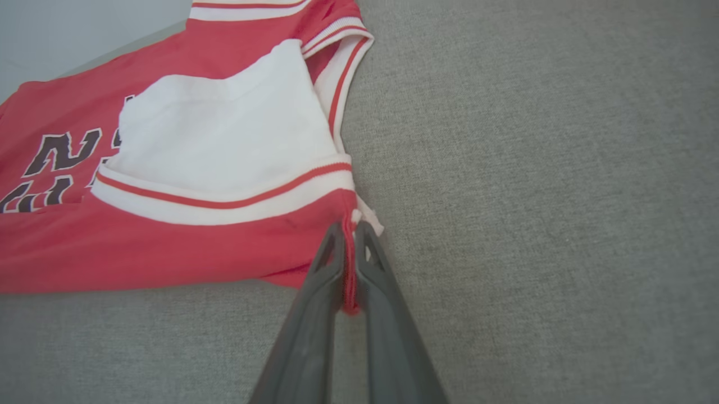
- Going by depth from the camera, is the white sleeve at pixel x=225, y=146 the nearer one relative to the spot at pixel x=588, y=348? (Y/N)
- N
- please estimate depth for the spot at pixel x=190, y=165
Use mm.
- 150 mm
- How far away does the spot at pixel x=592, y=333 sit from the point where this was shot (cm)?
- 9.0 cm
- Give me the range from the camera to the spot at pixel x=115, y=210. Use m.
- 0.148 m
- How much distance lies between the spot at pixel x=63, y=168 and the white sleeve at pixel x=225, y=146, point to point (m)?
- 0.148 m
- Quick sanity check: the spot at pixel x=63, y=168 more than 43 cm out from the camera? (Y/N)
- N
